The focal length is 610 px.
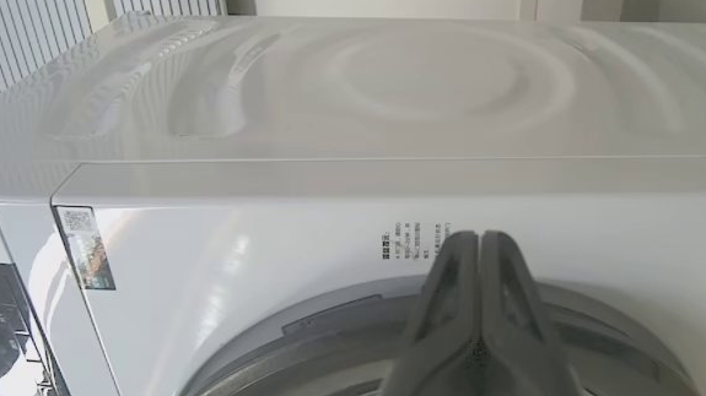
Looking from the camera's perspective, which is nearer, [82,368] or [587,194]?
[587,194]

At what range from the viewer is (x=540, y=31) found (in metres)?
0.635

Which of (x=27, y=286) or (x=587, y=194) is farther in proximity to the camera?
(x=27, y=286)

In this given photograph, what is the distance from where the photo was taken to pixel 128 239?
407mm

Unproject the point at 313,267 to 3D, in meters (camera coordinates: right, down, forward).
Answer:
(-0.025, 0.045, 0.408)

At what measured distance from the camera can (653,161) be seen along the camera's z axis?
388 mm

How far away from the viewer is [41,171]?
0.430 meters

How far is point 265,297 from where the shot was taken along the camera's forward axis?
42.5 centimetres

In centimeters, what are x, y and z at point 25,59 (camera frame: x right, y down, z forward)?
(-65.6, -28.4, 130.3)

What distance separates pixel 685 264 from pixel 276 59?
40.3 cm

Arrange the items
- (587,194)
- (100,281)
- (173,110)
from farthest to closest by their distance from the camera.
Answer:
1. (173,110)
2. (100,281)
3. (587,194)

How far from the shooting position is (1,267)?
0.435 m

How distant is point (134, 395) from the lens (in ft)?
1.586

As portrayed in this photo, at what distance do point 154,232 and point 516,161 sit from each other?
0.237m

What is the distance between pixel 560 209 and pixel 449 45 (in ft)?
0.940

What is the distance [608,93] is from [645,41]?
0.174 metres

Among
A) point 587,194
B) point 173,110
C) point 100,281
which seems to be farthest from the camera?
point 173,110

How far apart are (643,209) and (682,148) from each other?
0.251 feet

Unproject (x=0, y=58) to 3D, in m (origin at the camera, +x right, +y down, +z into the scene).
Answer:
(-0.704, -0.286, 1.306)

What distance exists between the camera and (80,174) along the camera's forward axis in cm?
42.1

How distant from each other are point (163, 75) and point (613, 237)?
41.1 centimetres

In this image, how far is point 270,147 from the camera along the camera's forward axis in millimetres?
433
